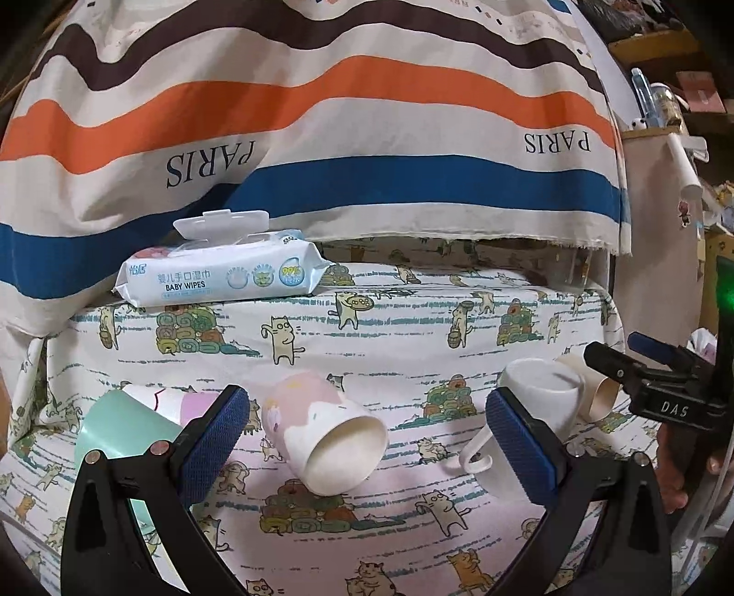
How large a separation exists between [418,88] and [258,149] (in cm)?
22.3

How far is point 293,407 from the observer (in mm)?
210

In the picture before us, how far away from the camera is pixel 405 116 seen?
0.977ft

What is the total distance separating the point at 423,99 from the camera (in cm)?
29.1

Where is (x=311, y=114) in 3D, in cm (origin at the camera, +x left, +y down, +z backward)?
(6.3, -22.4, -27.1)

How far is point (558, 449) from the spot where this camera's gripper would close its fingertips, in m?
0.090

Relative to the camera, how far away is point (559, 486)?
0.164ft

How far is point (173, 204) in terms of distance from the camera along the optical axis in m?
0.238

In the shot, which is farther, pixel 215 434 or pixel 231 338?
pixel 231 338

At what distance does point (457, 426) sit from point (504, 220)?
0.946 feet

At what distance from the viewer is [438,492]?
20.3 cm

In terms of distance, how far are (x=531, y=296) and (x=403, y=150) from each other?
26.4 centimetres

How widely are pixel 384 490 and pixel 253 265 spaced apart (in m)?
0.231

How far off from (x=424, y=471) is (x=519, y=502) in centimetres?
9.9

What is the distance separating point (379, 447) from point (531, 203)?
406 millimetres

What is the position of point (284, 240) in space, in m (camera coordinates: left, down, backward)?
(0.078, -0.063, -0.259)

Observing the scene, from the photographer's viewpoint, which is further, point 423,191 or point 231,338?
point 423,191

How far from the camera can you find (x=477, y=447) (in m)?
0.191

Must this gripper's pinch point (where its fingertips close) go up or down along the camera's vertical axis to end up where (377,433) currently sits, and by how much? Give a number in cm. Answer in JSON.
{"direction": "down", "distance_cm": 7.5}

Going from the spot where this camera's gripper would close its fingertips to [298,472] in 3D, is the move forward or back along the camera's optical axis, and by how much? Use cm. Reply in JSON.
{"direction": "forward", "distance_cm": 4.9}

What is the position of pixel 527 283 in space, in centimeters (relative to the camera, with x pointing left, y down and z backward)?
(-29.0, -4.0, -44.5)

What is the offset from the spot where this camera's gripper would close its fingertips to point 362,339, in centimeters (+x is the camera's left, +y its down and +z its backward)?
(0.3, 0.0, -15.8)

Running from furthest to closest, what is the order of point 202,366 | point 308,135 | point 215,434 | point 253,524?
1. point 308,135
2. point 202,366
3. point 253,524
4. point 215,434

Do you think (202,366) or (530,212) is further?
(530,212)

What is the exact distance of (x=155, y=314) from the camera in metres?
0.223

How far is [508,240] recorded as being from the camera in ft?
1.736

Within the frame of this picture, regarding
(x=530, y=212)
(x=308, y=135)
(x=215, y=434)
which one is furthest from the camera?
(x=530, y=212)
